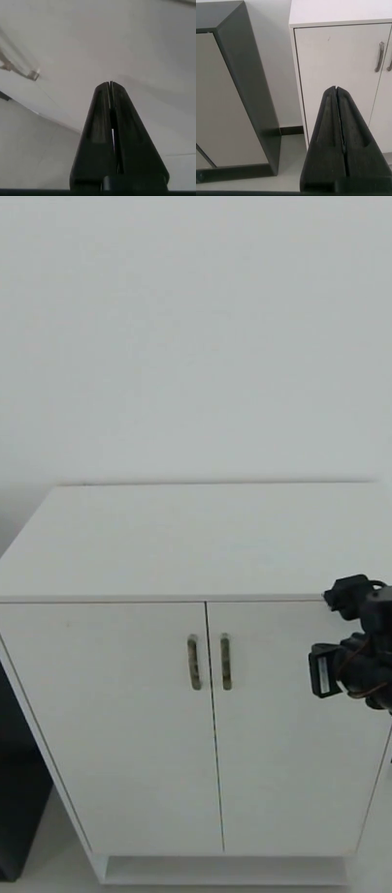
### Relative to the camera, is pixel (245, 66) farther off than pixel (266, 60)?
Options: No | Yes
No

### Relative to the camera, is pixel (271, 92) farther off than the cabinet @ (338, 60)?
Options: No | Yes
Yes

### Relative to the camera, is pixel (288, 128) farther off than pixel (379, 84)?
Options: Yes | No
Yes

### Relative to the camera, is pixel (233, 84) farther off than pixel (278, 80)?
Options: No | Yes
No

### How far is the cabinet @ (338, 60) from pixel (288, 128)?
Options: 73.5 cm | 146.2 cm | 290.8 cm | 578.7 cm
73.5 cm

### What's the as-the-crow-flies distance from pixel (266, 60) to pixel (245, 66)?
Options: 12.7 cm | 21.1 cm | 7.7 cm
21.1 cm

